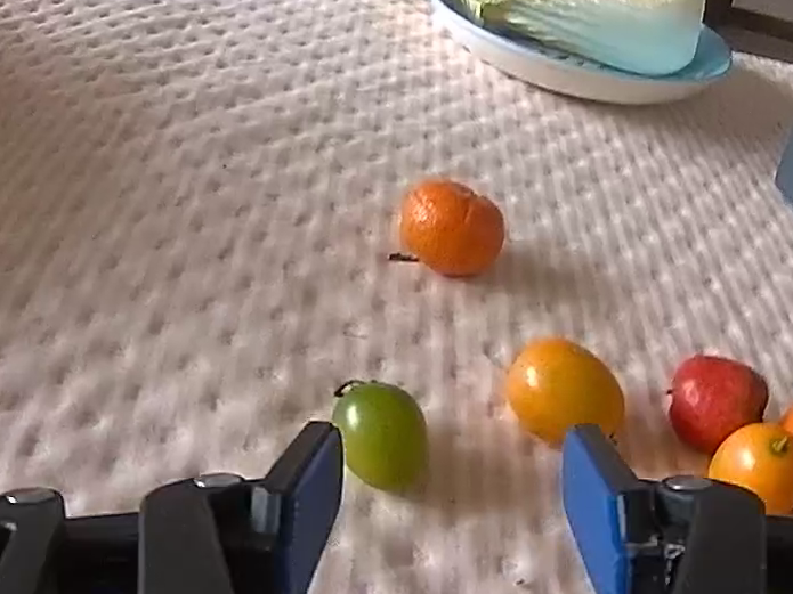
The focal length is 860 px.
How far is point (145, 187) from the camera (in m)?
0.342
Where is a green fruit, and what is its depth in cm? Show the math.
Location: (377, 416)
Edge pixels: (366, 382), (400, 490)
Size in the image = √((400 - 366)² + (490 - 382)²) = 113 px
Actual size ≈ 3.3 cm
Depth = focal length × actual size / size in the image = 860 × 3.3 / 113 = 25.1 cm
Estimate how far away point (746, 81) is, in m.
0.600
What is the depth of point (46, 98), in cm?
38.3
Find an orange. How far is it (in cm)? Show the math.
Location: (453, 232)
Edge pixels: (403, 201), (498, 256)
Size in the image = √((498 - 403)² + (256 - 201)²) = 110 px
Actual size ≈ 4.2 cm
Depth = focal length × actual size / size in the image = 860 × 4.2 / 110 = 32.8 cm
